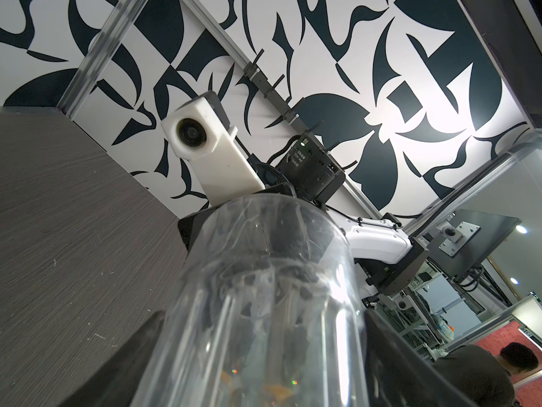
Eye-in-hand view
The distance between the camera and the surface at (x=91, y=242) comes out to 44 centimeters.
The 3D distance between the surface at (x=91, y=242) and the surface at (x=394, y=341) comes to 54 centimeters.
From the viewpoint of this photo, the surface at (x=408, y=131) is 68 centimeters away.
In this image, the depth of the surface at (x=339, y=369) is roughly 7 centimeters.
Given the surface at (x=394, y=341) and the surface at (x=516, y=134), the farther one from the lens is the surface at (x=516, y=134).
In this photo, of the surface at (x=80, y=321) and the surface at (x=192, y=335), the more distant one is the surface at (x=80, y=321).
The surface at (x=80, y=321) and the surface at (x=339, y=369) are 44 centimeters apart.
In the real scene, the surface at (x=516, y=134) and the surface at (x=408, y=131) are separated by 30 centimeters, point to point.
